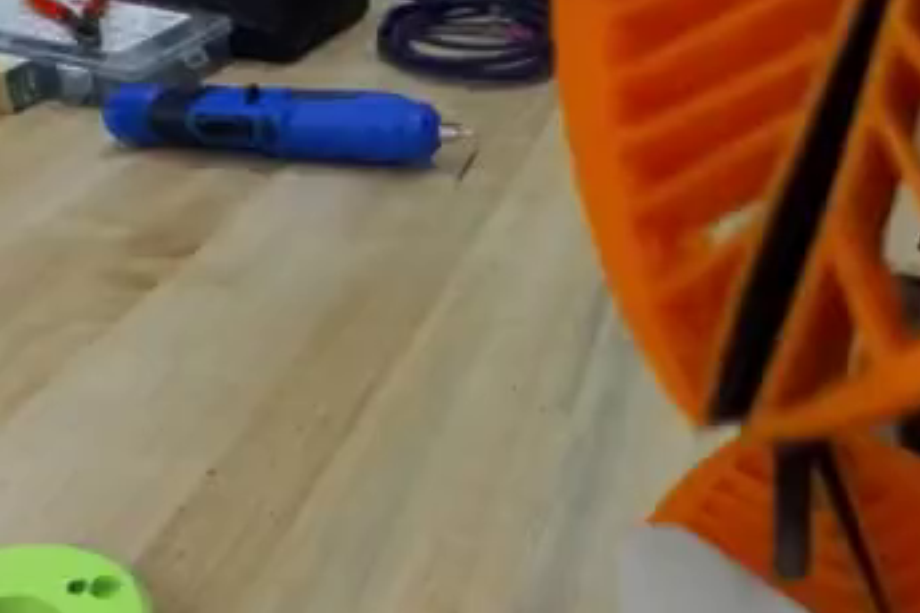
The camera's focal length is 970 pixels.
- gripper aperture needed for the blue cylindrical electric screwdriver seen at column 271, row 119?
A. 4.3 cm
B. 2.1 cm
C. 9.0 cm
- A. 4.3 cm
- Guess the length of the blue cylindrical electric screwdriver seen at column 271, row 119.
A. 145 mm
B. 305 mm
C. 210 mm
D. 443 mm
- C. 210 mm
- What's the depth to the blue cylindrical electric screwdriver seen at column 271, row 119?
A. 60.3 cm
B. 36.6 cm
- A. 60.3 cm
